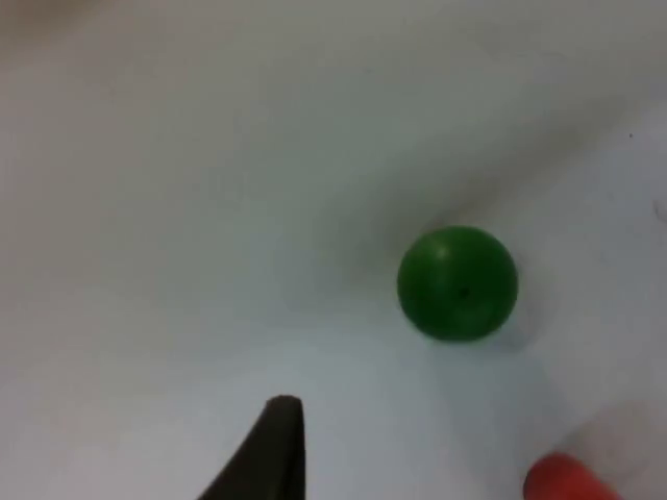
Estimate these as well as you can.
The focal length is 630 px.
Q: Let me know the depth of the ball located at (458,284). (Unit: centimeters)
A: 21.7 cm.
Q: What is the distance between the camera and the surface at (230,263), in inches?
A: About 10.1 in.
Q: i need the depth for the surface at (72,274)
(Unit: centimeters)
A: Its depth is about 25.8 cm.
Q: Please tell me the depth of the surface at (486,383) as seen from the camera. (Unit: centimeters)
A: 25.6 cm or so.
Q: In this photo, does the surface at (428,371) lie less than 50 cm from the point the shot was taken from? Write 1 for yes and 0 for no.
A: 1
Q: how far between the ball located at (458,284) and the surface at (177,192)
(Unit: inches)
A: I get 4.7 in.
